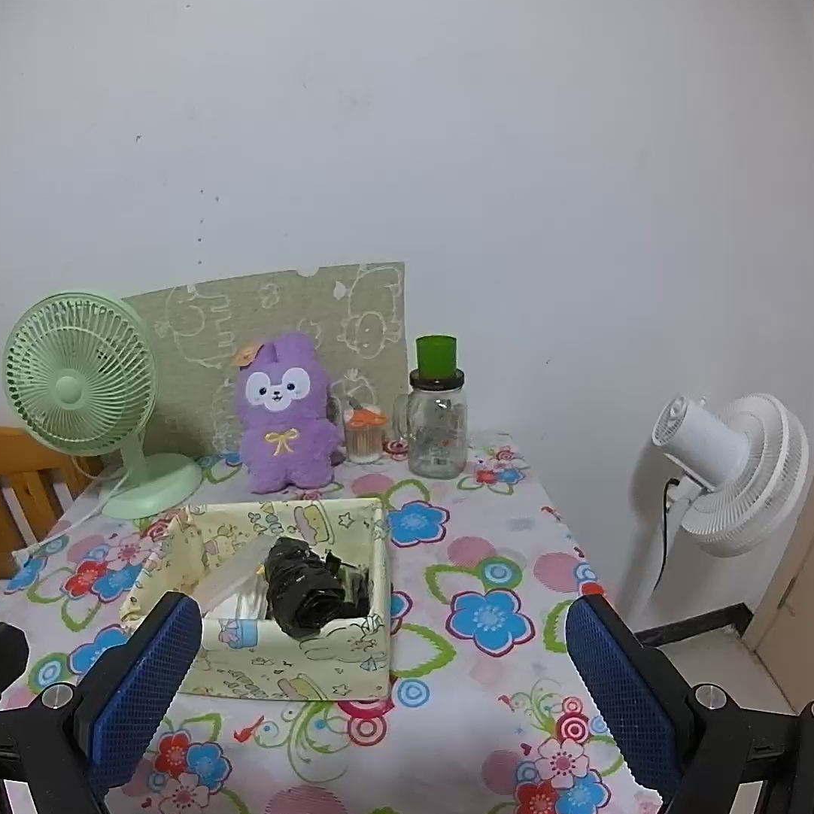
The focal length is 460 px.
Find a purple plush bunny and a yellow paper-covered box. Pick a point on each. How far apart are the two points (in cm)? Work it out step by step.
Purple plush bunny: at (287, 443), depth ~ 60.4 cm
Yellow paper-covered box: at (250, 660), depth ~ 29.9 cm
Gap across the image ~ 17.2 cm
Depth gap = 60.4 - 29.9 = 30.5 cm
Straight-line distance = sqrt(gap across the image**2 + depth gap**2) = sqrt(17.2**2 + 30.5**2) = 35.0 cm
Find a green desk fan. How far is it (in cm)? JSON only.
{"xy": [78, 351], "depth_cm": 43.4}
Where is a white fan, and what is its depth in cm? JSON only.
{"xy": [743, 460], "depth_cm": 57.1}
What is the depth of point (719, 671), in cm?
99.0
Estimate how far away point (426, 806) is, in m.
0.25
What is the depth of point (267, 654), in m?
0.29
